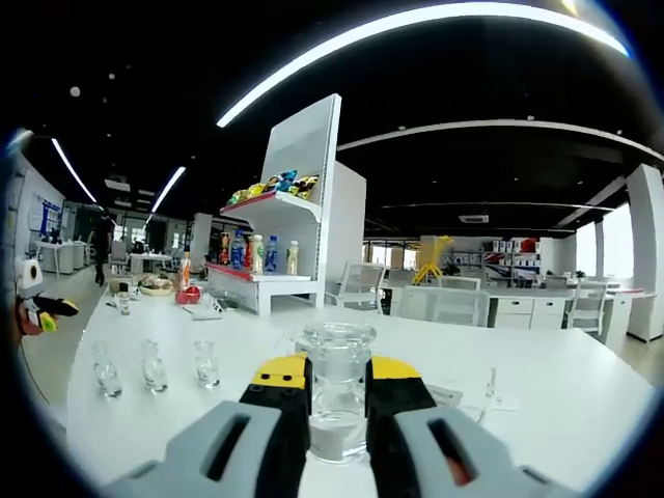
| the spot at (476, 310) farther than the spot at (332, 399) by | 746 mm |
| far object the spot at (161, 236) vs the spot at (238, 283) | the spot at (161, 236) |
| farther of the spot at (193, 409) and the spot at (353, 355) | the spot at (193, 409) |
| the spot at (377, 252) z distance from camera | 5517 mm |
